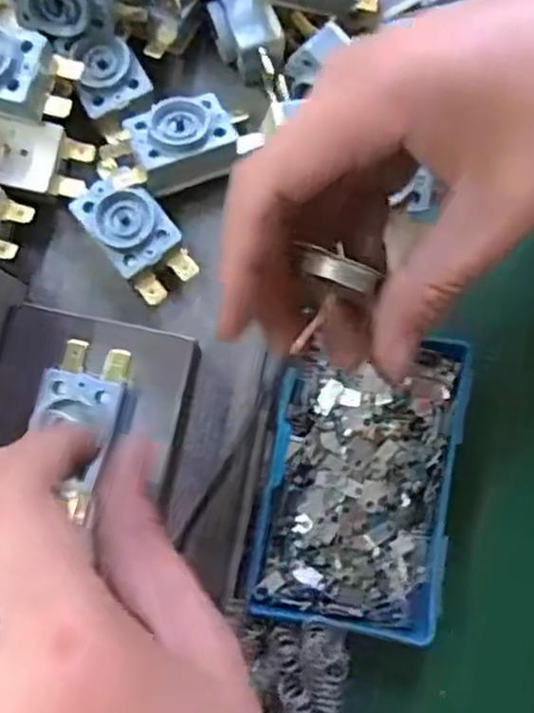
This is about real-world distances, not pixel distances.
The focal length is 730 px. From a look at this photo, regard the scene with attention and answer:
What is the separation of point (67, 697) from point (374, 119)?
0.472 ft

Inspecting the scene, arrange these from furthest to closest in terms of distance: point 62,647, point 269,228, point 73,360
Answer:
point 73,360, point 269,228, point 62,647

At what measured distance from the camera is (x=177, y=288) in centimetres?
28.2

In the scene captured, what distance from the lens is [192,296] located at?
0.924ft

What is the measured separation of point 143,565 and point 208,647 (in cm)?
2.6

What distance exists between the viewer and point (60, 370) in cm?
24.8

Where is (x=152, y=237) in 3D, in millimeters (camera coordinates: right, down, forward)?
(-42, -44, 267)

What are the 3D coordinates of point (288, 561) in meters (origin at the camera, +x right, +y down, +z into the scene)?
(0.008, 0.079, 0.286)

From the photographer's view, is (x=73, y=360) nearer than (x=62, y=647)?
No

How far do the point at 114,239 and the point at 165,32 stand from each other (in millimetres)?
85

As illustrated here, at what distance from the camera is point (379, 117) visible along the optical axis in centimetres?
17.7

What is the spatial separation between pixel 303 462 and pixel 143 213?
11.6 centimetres

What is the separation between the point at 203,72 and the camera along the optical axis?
29.7 cm

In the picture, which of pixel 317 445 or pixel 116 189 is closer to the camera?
pixel 116 189

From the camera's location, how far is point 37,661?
0.486 feet

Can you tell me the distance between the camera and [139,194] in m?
0.27

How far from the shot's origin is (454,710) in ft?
1.01

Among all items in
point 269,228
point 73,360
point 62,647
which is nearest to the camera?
point 62,647

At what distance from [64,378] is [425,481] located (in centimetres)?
14.2

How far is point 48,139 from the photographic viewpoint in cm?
27.2

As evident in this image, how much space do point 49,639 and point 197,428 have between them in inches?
5.22

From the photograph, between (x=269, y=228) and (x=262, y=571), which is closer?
(x=269, y=228)

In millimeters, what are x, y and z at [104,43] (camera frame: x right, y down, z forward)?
(-62, -120, 276)
